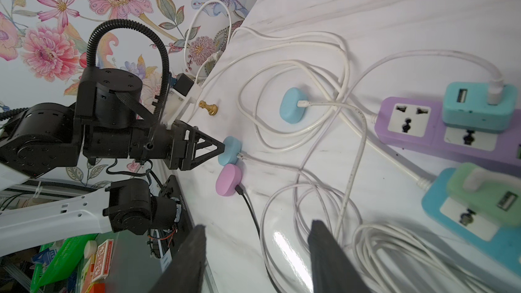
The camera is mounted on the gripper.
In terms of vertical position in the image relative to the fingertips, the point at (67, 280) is further down.
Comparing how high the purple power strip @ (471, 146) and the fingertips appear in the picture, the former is higher.
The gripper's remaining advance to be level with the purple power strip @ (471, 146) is 10.2 cm.
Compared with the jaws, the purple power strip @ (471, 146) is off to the right.
